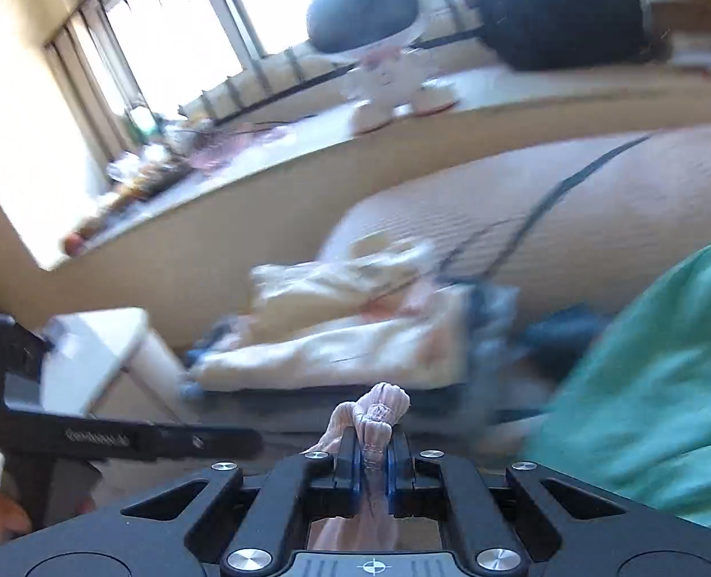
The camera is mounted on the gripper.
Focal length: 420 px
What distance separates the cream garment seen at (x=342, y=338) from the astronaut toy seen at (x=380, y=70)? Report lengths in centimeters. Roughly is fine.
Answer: 54
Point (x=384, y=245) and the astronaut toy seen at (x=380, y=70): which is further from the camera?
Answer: astronaut toy seen at (x=380, y=70)
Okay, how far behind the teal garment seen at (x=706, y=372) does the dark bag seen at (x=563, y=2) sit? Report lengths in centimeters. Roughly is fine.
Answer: 43
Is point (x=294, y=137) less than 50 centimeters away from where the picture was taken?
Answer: No.
